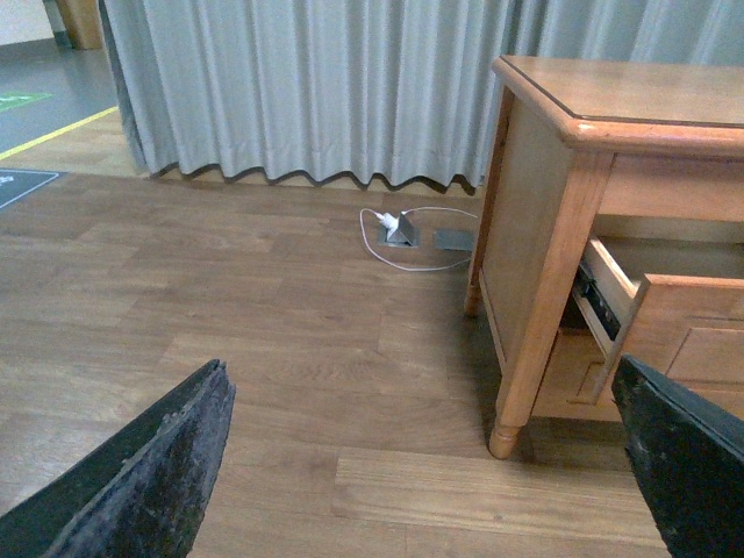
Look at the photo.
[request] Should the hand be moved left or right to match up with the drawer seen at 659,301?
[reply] right
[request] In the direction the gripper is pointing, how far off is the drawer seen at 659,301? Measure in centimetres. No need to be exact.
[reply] about 23 centimetres
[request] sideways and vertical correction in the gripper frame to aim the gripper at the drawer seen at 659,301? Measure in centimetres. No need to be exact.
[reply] right 22 centimetres, down 13 centimetres
